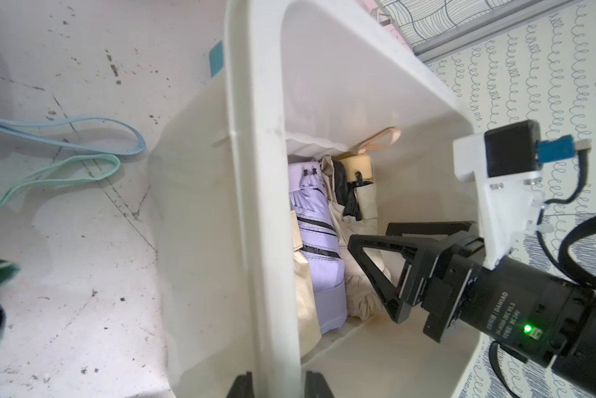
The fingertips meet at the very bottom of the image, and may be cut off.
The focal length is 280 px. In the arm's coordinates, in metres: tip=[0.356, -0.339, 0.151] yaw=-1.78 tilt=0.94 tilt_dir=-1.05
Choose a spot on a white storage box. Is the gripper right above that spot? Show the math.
White storage box: at (319, 77)
Going straight down, the gripper lands at: (140, 328)
Offset right in the picture ≈ 0.036 m
Offset up in the picture ≈ 0.126 m
Picture right, in the arm's axes = (cos(yaw), sin(yaw)) = (cos(-1.78), sin(-1.78)) = (-0.208, -0.978)
Picture up, in the arm's axes = (-sin(yaw), cos(yaw)) = (0.978, -0.208)
Move = offset right · picture right + offset up · picture up = 0.036 · (-0.208, -0.978) + 0.126 · (0.978, -0.208) = (0.116, -0.061) m
New position = tip + move = (0.356, -0.339) + (0.116, -0.061) = (0.472, -0.400) m
Distance to move = √(0.116² + (-0.061)²) = 0.131 m
Lined up (within 0.02 m)? 0.131 ≥ 0.02, so no
